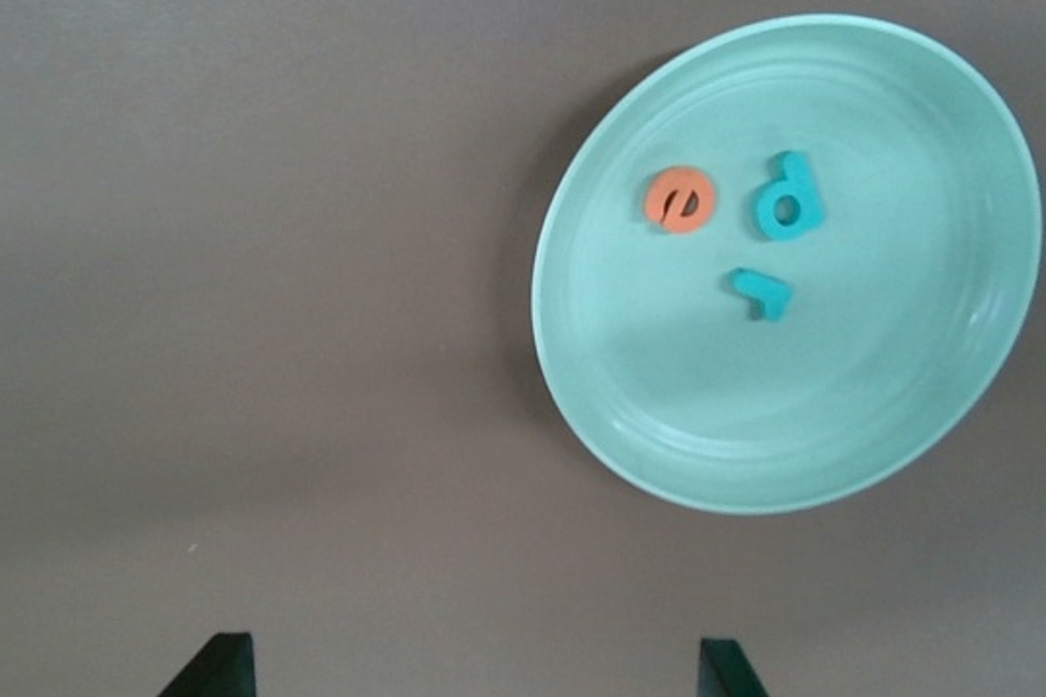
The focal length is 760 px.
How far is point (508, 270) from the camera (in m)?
0.31
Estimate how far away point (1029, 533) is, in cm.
37.3
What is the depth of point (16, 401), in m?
0.32
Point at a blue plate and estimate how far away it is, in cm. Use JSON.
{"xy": [730, 407], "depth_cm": 33.3}
